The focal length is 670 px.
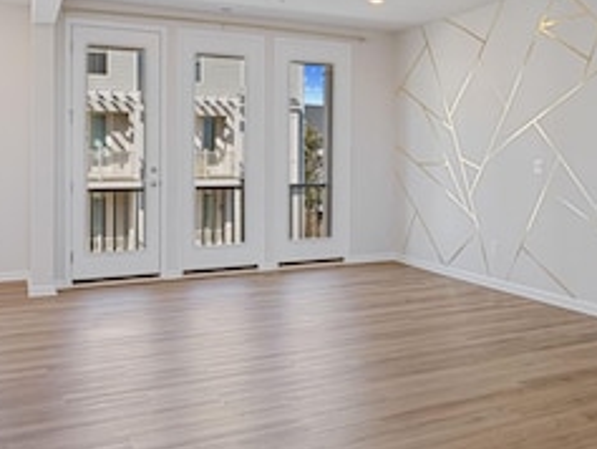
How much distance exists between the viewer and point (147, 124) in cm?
712

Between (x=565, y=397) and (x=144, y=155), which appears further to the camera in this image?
(x=144, y=155)

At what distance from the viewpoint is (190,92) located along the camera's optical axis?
7242 mm

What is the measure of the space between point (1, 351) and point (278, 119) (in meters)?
3.97

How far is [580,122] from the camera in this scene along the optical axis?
5232mm

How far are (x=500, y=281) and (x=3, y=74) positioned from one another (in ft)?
17.5

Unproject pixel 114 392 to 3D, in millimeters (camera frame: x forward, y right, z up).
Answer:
(3784, -950, -890)

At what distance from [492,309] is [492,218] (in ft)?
4.01

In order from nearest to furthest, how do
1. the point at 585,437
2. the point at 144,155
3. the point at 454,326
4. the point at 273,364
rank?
the point at 585,437 → the point at 273,364 → the point at 454,326 → the point at 144,155

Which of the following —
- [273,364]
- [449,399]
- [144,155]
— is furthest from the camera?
[144,155]

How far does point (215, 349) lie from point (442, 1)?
4.00 metres

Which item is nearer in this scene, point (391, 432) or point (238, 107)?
point (391, 432)

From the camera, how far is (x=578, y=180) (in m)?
5.29

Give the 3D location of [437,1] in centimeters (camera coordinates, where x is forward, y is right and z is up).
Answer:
(635, 139, 220)

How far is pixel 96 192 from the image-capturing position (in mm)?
7130

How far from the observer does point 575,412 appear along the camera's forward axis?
10.6 ft

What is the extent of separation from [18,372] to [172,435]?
1471 millimetres

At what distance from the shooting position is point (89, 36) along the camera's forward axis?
6886mm

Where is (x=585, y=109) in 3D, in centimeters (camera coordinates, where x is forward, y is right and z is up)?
(518, 237, 94)

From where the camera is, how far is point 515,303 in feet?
18.8

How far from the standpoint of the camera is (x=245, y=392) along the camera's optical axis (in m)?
3.71

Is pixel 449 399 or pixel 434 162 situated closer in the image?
pixel 449 399

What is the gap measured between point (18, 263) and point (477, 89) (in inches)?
198
